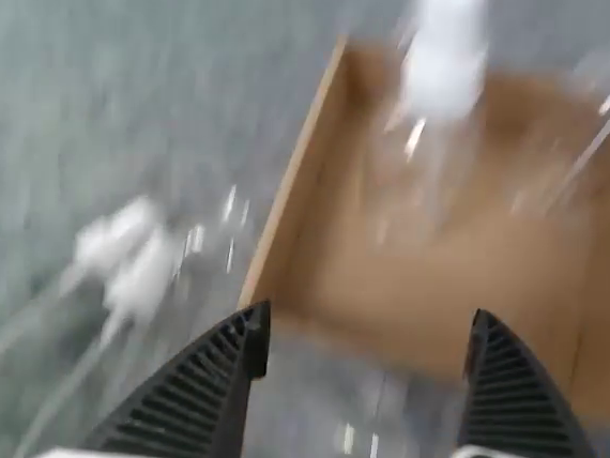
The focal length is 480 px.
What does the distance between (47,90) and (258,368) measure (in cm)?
35.9

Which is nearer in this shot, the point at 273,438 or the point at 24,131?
the point at 273,438

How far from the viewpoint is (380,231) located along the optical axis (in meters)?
0.322

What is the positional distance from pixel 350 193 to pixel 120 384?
186mm

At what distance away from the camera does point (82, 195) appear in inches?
13.56

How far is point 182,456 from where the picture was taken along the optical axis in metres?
0.081

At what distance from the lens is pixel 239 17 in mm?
421

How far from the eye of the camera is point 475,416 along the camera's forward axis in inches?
3.39

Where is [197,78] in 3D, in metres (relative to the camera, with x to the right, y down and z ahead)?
(-0.086, -0.120, 0.389)

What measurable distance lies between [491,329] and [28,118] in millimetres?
381

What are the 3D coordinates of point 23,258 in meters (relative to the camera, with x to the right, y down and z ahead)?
(-0.186, 0.019, 0.327)

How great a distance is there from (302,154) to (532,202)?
0.529 feet

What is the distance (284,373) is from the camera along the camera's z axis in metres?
0.276

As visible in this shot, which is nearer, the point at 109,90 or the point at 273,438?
the point at 273,438

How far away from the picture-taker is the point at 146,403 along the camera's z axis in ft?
0.301

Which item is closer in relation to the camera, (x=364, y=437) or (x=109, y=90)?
(x=364, y=437)

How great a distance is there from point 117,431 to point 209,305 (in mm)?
216

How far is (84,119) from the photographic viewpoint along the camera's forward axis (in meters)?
0.372

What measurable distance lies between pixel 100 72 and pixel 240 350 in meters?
0.355

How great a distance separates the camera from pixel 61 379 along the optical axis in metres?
0.290

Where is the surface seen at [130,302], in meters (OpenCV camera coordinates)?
(-0.107, 0.045, 0.303)
